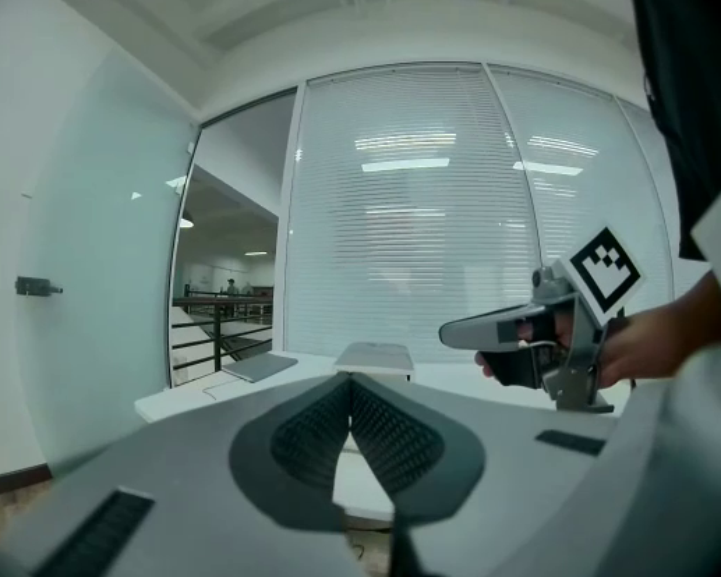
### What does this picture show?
It shows a gripper's-eye view of a white table in a glass-walled office, with someone's hand holding a second gripper-like device on the right.

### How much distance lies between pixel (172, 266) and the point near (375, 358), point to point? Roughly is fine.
About 142 centimetres.

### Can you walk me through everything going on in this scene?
A grey gripper with dark textured fingertips points toward a white table in a bright room with glass walls and closed blinds. On the right, a person's hand holds another gripper-like device with a black-and-white square marker on it. To the left, a glass door stands open, with a railing and a larger indoor space beyond it.

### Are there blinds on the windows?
Yes, there are white horizontal blinds.

